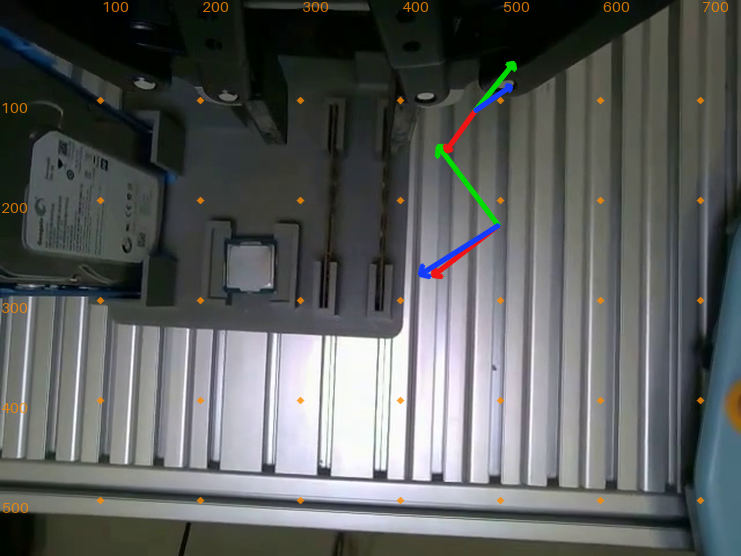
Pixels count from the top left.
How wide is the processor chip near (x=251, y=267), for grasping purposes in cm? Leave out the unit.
3.3
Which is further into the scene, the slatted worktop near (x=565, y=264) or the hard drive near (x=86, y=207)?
slatted worktop
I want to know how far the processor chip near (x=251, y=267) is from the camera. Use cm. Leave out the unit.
30.9
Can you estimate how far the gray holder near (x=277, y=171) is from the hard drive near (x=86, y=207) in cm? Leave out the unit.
12.4
